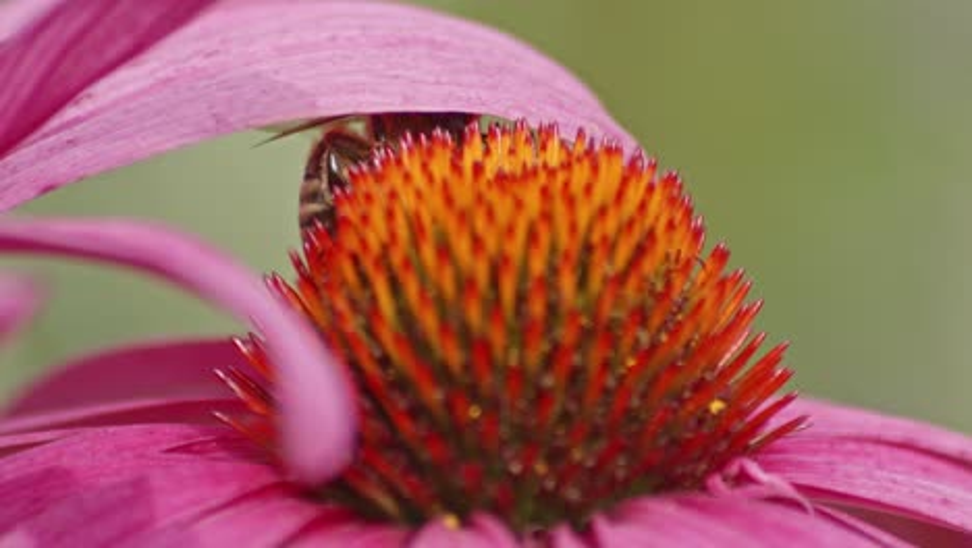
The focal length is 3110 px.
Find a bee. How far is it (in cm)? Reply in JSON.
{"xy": [358, 150], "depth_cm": 19.9}
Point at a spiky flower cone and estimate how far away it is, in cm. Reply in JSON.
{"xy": [526, 333], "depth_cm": 17.8}
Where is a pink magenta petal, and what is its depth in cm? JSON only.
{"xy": [133, 376], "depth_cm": 21.5}
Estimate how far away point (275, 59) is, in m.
0.188
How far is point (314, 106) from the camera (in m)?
0.182
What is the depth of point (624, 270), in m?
0.184
